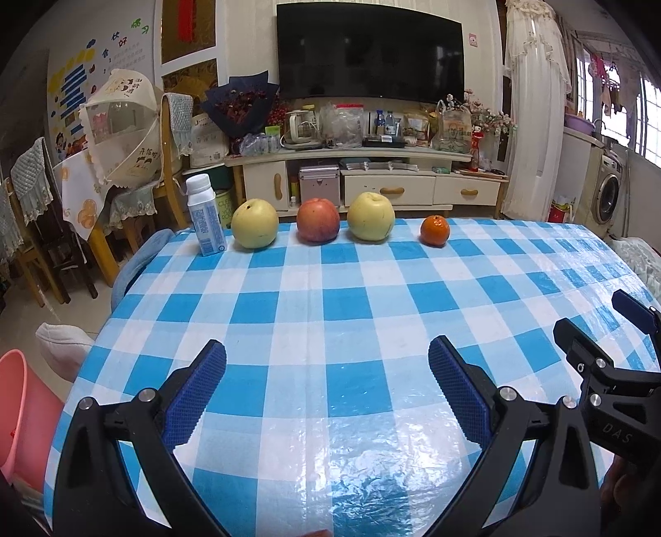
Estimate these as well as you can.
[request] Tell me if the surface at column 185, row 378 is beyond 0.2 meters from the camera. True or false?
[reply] false
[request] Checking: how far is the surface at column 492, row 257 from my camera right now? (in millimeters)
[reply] 367 millimeters
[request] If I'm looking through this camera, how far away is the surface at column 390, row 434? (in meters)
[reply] 0.169 meters
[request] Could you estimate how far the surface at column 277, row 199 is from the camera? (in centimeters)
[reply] 137.6 centimeters
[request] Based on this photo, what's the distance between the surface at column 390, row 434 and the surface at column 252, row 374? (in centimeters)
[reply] 13.8 centimeters
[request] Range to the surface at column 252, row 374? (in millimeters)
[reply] 223 millimeters
